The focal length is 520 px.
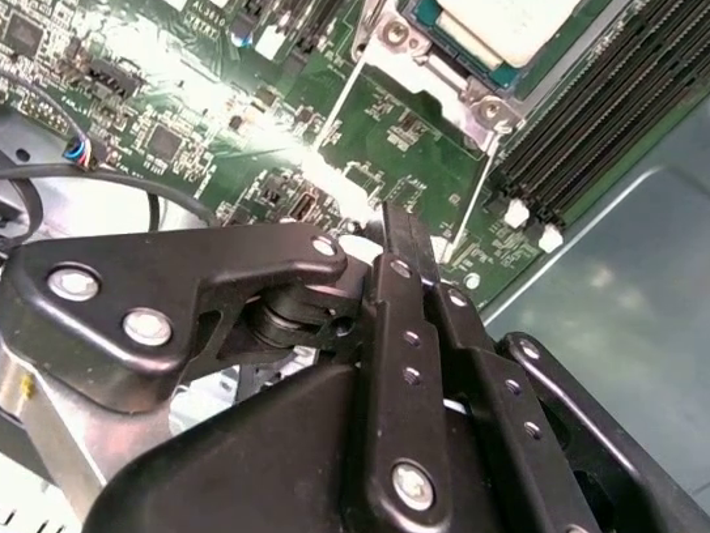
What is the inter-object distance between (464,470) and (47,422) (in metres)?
0.059

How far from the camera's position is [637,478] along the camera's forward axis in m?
0.094

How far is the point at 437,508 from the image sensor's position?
0.199ft

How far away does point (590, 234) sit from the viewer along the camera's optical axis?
222mm

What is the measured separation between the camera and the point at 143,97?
0.198m

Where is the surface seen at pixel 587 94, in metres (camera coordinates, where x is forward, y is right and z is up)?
(0.199, 0.090, 0.066)

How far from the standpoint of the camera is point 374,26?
0.182m

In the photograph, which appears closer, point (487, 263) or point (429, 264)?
point (429, 264)

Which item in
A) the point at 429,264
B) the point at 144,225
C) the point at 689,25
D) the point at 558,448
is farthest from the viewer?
the point at 144,225

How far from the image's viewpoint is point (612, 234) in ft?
0.693

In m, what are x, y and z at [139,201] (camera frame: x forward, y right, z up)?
(0.234, -0.098, 0.029)

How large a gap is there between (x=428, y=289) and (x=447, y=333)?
0.79 inches

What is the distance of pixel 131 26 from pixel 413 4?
0.100 meters

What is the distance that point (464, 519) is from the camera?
6.9cm

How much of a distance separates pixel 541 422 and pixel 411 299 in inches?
1.38

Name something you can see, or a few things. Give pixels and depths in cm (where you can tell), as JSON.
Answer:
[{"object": "cpu", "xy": [504, 5], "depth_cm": 17.6}, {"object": "thin latch wire", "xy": [336, 107]}, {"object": "socket", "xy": [442, 86], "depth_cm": 19.0}]

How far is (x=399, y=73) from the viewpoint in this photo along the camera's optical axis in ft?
0.603

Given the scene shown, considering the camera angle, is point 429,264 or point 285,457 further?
point 429,264
